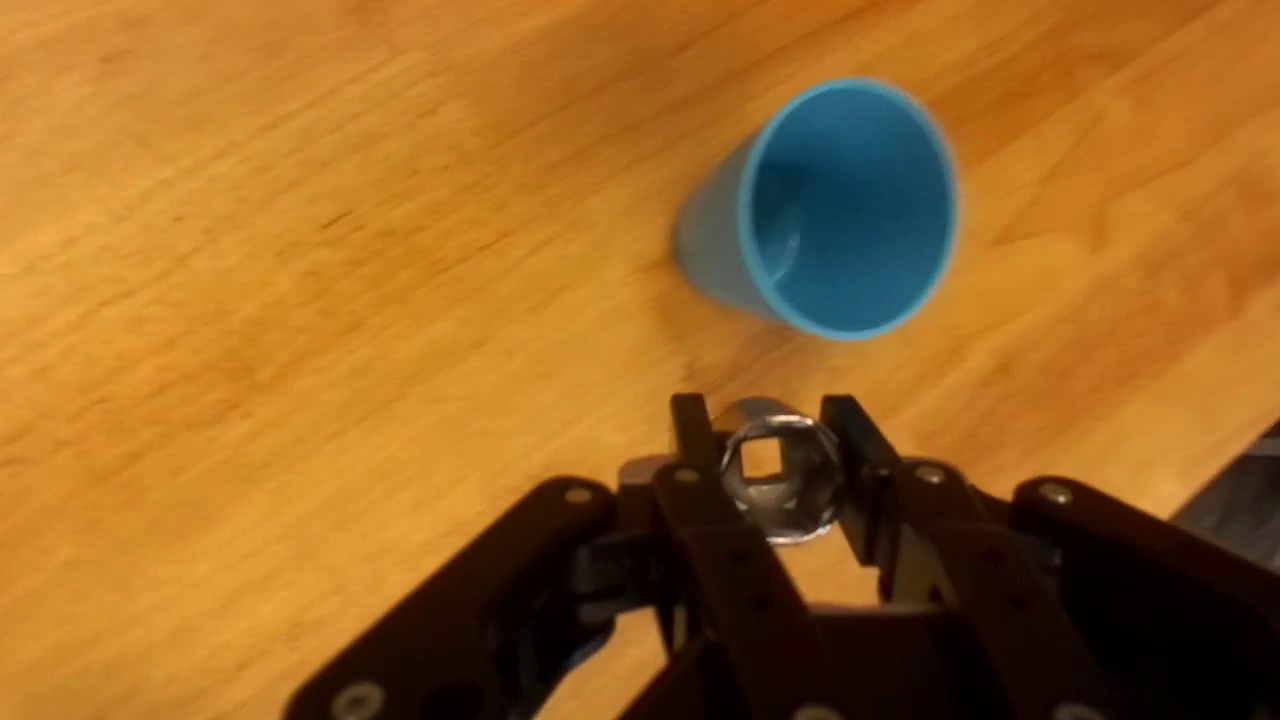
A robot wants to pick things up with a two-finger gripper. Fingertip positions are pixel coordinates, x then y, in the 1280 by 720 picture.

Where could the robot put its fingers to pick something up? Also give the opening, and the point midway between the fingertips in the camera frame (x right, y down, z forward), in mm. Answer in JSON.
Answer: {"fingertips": [[781, 81], [830, 355]], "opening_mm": 90, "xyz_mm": [54, -46, 239]}

